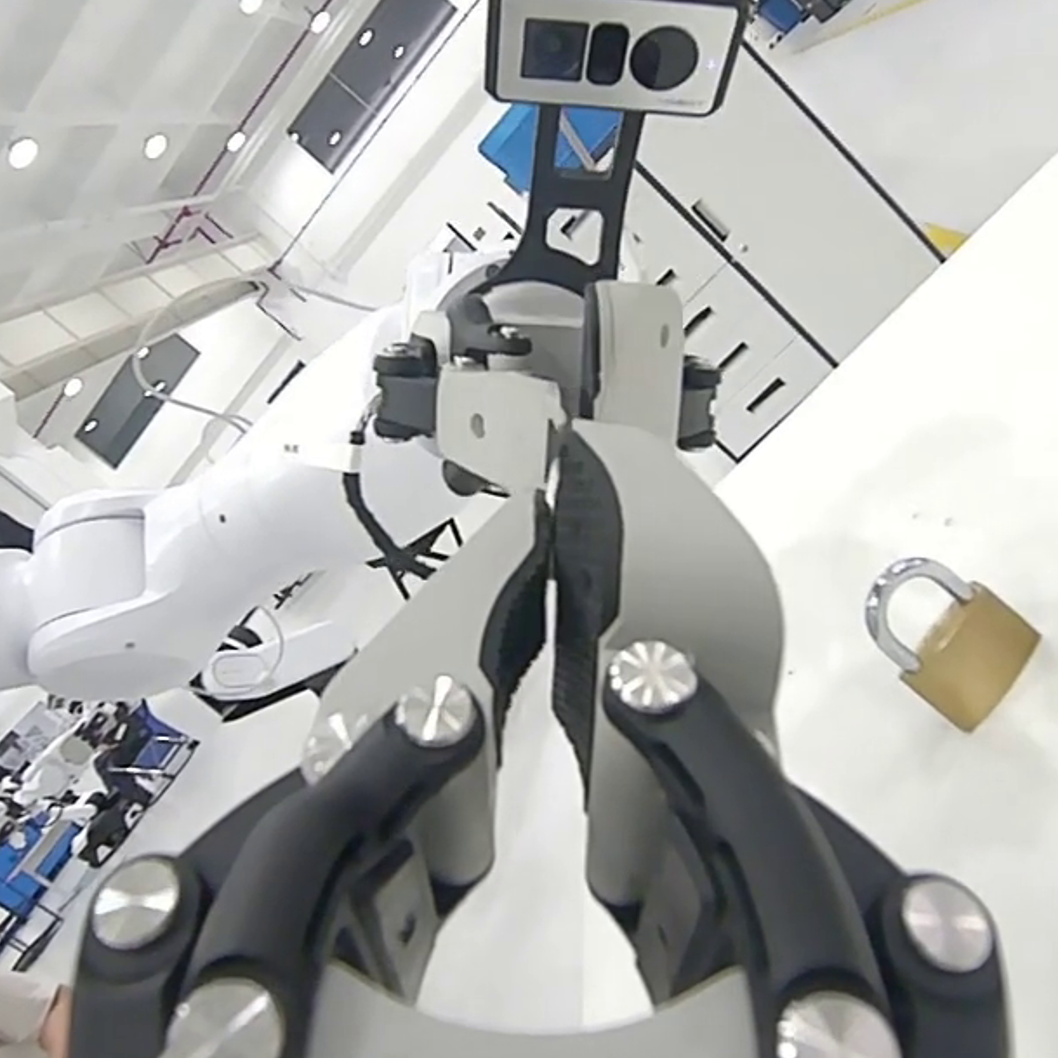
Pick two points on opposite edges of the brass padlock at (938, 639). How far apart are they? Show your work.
Real span ≈ 4.3 cm
Edge pixels: (904, 682), (982, 586)
Apparent span = sqrt((982 - 904)^2 + (682 - 586)^2) = 124 px
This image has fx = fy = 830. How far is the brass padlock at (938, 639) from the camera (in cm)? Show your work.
Depth = focal length * real span / apparent span = 830 * 4.3 / 124 = 28.8 cm
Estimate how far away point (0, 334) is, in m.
5.181
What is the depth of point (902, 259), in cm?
212.7
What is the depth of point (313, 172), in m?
5.683
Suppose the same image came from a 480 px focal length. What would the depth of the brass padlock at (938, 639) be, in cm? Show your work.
Depth = focal length * real span / apparent span = 480 * 4.3 / 124 = 16.6 cm
